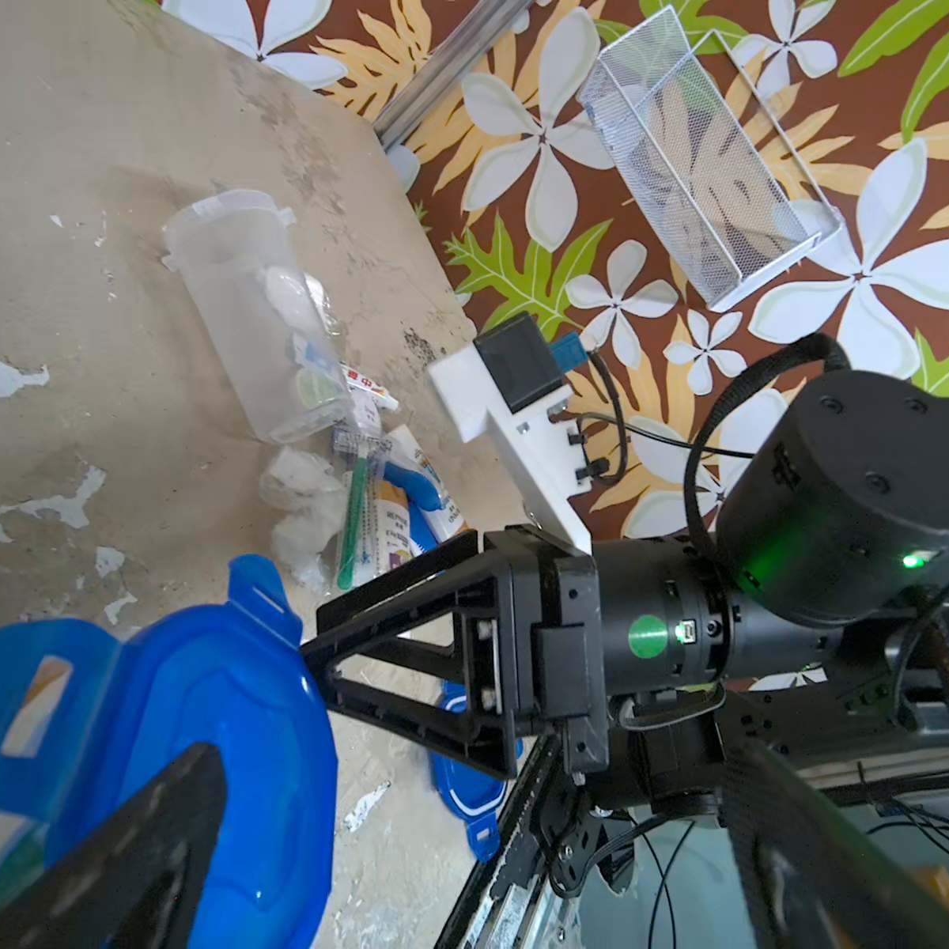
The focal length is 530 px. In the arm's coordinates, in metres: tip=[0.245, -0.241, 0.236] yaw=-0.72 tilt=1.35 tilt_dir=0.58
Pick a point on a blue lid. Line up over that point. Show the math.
Blue lid: at (209, 674)
Spot straight below the gripper: (246, 835)
Offset right in the image ≈ -0.023 m
Offset up in the image ≈ 0.031 m
Image right, in the arm's axes = (cos(yaw), sin(yaw)) = (cos(-0.72), sin(-0.72)) = (0.752, -0.659)
Image up, in the arm's axes = (-sin(yaw), cos(yaw)) = (0.659, 0.752)
Move = offset right × image right + offset up × image up = -0.023 × (0.752, -0.659) + 0.031 × (0.659, 0.752) = (0.003, 0.038) m
Target = tip + move = (0.245, -0.241) + (0.003, 0.038) = (0.248, -0.203) m
Length of the move = √(0.003² + 0.038²) = 0.038 m
Already lined up (within 0.02 m)? 0.038 ≥ 0.02, so no
